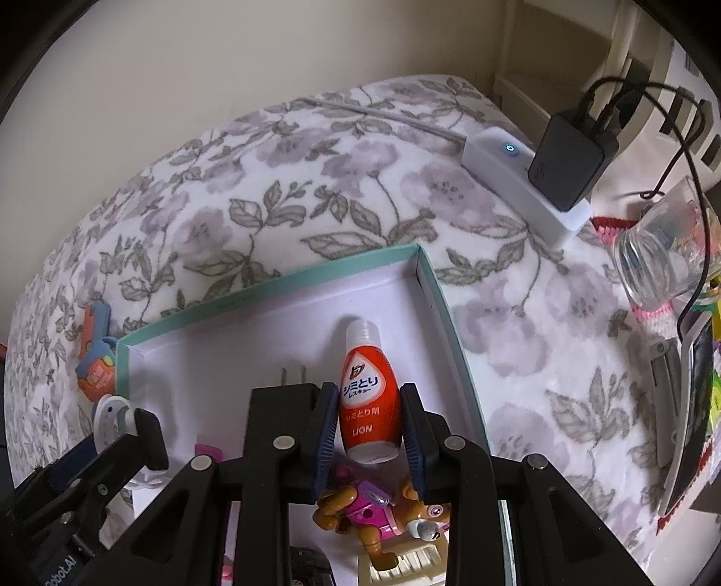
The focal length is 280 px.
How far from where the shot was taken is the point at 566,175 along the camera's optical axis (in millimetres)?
126

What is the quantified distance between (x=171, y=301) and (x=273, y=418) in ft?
0.490

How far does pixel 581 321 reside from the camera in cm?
15.3

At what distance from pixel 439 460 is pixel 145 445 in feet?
0.474

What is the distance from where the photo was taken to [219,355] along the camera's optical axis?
168 mm

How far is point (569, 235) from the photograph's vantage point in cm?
15.6

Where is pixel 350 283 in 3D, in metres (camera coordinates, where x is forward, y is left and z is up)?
(0.169, 0.009, 0.021)

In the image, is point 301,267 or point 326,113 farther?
point 326,113

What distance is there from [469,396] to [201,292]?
0.198 metres

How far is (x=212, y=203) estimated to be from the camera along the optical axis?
22.0cm

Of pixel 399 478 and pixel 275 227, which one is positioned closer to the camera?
pixel 399 478

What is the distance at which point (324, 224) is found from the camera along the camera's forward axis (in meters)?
0.196

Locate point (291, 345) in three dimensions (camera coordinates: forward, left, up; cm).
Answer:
(16.5, 4.5, -1.7)

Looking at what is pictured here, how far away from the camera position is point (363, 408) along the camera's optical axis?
0.108 meters

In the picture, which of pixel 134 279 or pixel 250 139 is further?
pixel 250 139

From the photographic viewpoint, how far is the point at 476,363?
0.504ft

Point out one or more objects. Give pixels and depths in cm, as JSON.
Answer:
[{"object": "black plug adapter", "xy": [289, 388], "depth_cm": 13.1}, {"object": "orange stain-remover bottle", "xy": [370, 397], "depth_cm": 11.0}, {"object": "teal-rimmed box", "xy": [444, 307], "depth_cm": 13.6}]

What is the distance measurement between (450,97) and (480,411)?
349mm
